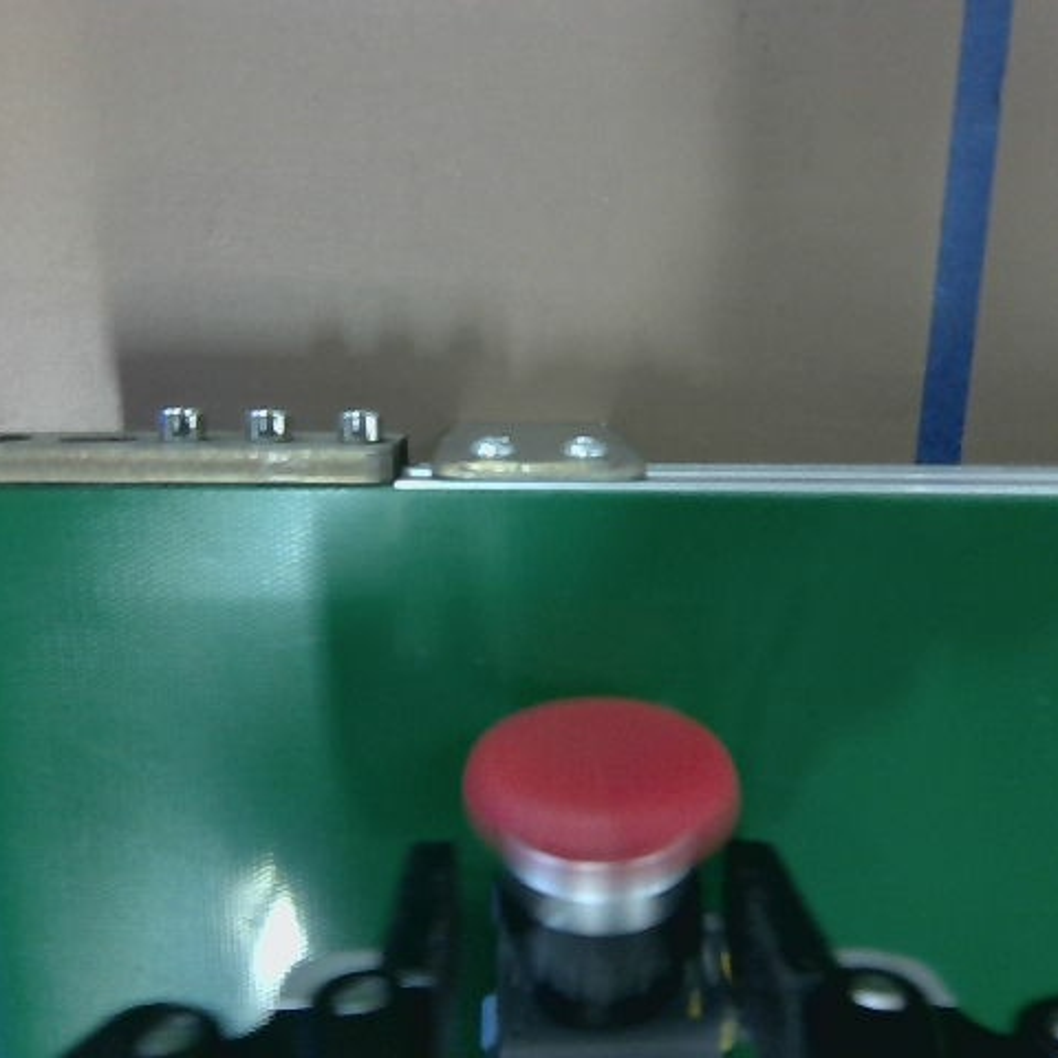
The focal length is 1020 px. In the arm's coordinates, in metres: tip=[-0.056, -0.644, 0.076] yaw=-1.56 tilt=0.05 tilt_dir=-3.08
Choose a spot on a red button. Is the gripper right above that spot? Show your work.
Red button: pixel (580, 781)
Spot straight below the gripper: (605, 899)
Gap right in the image: about -0.005 m
Gap up in the image: about 0.026 m
Image right, in the arm's axes = (cos(yaw), sin(yaw)) = (cos(-1.56), sin(-1.56)) = (0.011, -1.000)
Image up, in the arm's axes = (-sin(yaw), cos(yaw)) = (1.000, 0.011)
Move = gap right * image right + gap up * image up = -0.005 * (0.011, -1.000) + 0.026 * (1.000, 0.011) = (0.026, 0.005) m
Goal = tip + move = (-0.056, -0.644) + (0.026, 0.005) = (-0.030, -0.639) m
Distance to move = sqrt(0.026^2 + 0.005^2) = 0.026 m
Lined up (within 0.02 m)? 0.026 >= 0.02, so no
